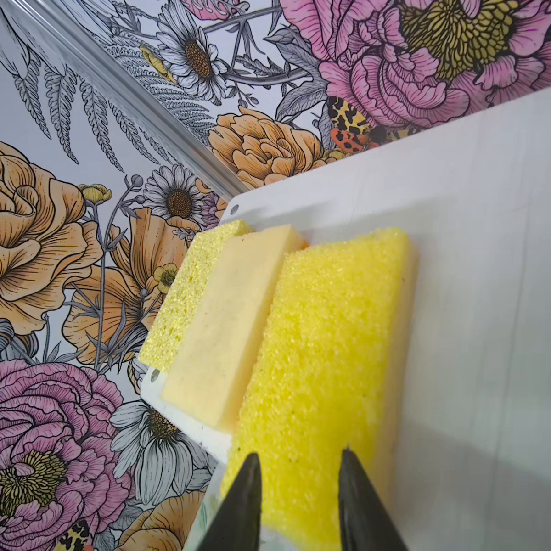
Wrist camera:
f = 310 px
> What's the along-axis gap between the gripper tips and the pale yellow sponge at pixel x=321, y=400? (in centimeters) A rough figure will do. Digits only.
3
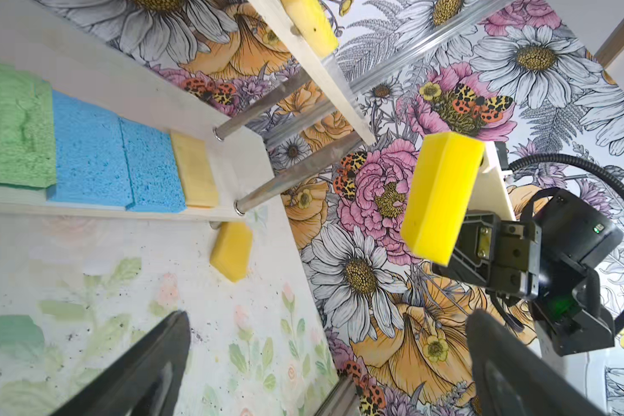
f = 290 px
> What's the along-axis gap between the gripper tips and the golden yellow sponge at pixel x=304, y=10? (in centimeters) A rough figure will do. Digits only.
16
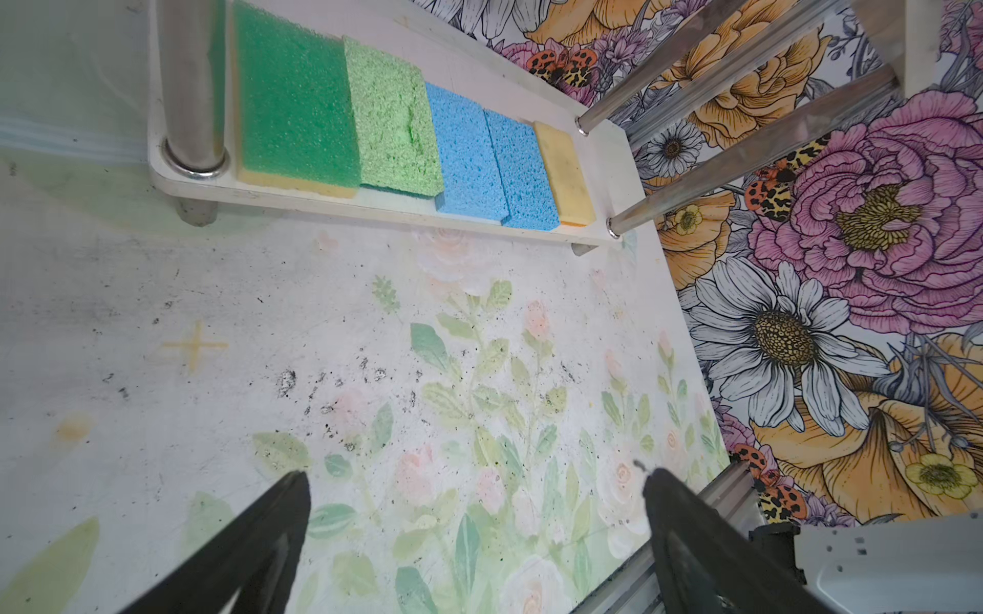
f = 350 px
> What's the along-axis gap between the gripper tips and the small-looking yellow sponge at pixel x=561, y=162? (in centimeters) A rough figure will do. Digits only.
37
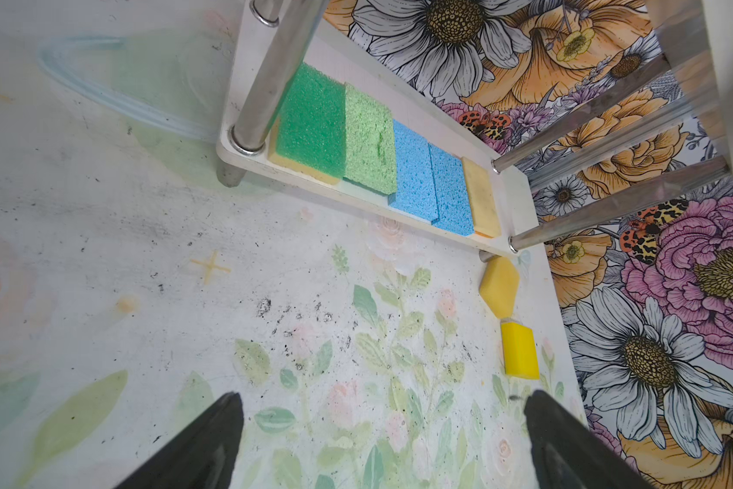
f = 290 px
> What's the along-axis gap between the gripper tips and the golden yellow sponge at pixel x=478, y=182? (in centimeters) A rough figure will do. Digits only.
40
